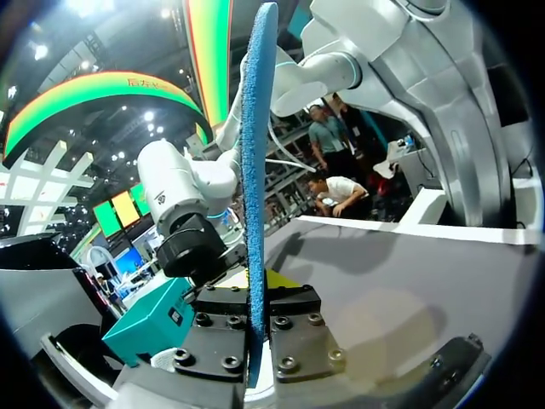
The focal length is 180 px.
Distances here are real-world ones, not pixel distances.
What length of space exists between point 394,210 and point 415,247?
1605 mm

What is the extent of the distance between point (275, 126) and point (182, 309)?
241.8 cm

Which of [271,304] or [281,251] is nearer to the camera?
[271,304]

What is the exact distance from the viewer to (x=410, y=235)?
29.1cm

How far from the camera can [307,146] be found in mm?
2574

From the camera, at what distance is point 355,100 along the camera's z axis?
449 mm

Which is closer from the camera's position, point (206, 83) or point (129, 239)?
point (206, 83)

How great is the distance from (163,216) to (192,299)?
0.130 metres

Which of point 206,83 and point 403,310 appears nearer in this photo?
point 403,310

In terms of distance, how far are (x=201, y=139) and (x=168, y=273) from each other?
6.719 metres

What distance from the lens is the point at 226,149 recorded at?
607 millimetres

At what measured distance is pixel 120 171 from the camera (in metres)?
4.841

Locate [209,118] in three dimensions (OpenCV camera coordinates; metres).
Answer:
(-1.915, -2.864, 5.317)

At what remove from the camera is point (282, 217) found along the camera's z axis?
2604 millimetres

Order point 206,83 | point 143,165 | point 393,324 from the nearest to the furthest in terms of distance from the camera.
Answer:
point 393,324 < point 143,165 < point 206,83

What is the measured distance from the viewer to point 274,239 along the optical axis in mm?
894

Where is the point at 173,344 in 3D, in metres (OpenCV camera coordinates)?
(-0.250, 0.376, 0.323)

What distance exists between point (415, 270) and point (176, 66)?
18.480ft

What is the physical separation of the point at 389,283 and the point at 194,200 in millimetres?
348

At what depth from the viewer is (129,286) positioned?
3637 millimetres

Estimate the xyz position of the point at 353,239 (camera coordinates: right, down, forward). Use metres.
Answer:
(0.239, 0.096, 0.448)

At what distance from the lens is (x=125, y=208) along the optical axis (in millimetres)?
5217

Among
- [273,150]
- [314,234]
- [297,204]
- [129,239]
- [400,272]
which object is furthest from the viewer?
[129,239]
